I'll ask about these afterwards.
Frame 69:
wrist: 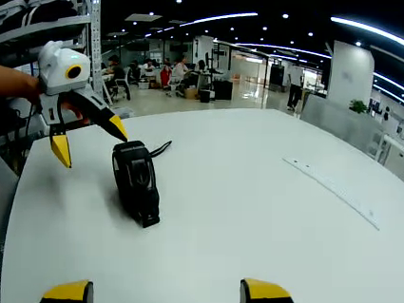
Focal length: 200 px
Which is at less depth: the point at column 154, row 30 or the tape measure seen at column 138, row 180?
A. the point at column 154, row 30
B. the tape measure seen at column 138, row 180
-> B.
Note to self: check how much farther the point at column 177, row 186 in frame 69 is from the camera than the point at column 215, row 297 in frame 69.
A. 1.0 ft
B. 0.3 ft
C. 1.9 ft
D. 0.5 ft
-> D.
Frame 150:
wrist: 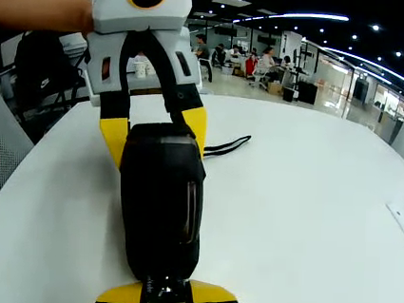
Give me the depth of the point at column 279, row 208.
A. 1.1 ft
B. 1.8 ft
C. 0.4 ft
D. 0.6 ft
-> D.
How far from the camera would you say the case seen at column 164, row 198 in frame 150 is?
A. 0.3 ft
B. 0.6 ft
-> A.
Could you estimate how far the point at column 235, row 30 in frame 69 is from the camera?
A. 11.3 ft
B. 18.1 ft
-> B.
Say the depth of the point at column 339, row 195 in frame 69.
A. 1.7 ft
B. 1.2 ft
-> B.
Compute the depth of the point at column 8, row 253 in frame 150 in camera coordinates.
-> 0.3 ft
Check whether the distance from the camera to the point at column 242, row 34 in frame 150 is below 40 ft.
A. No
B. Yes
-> B.
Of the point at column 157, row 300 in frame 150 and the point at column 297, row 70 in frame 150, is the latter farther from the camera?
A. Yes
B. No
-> A.
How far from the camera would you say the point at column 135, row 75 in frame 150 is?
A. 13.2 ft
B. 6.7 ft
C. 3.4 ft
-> C.
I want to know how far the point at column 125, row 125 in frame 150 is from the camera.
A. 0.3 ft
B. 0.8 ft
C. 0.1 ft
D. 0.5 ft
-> D.
